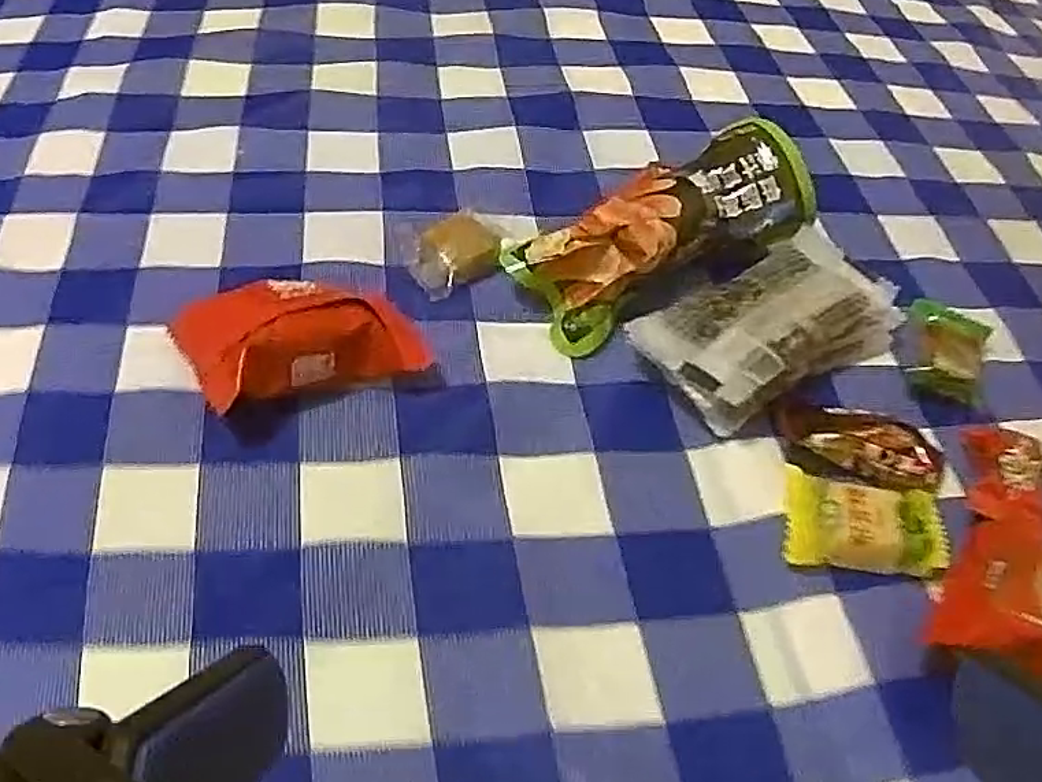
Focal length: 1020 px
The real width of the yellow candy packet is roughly 0.02 metres.
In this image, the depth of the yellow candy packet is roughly 0.27 metres.
